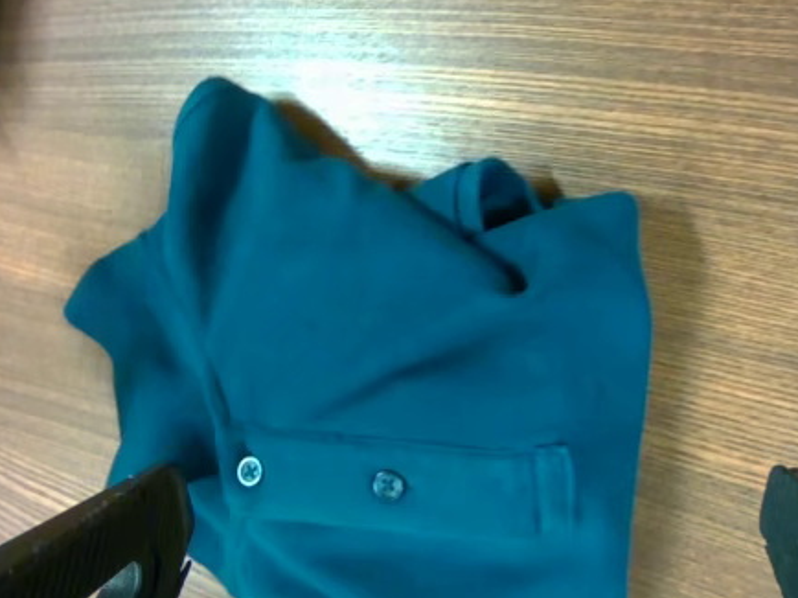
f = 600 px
- Operator question: is the blue knit fabric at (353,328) on the right of the gripper? (Y/N)
- N
- Tell me how much farther the gripper must advance to line up with the blue knit fabric.
- 119mm forward.
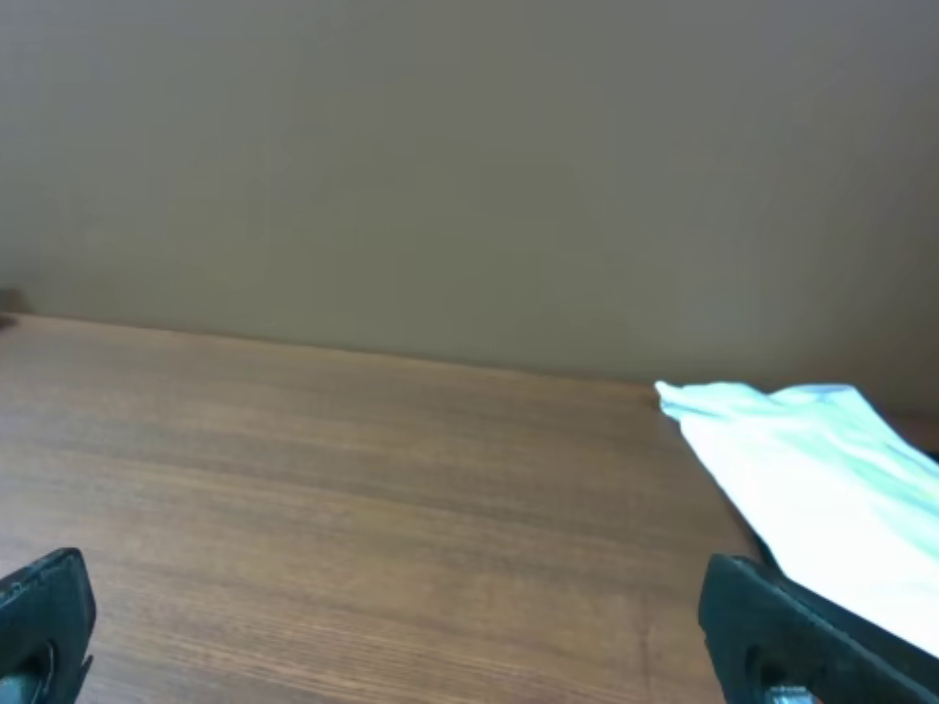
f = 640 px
- Operator question: is the white garment at (883,534) on the right of the gripper? (Y/N)
- Y
- Tell me how much farther the gripper must advance to line up with the white garment at (883,534).
- 238mm forward.
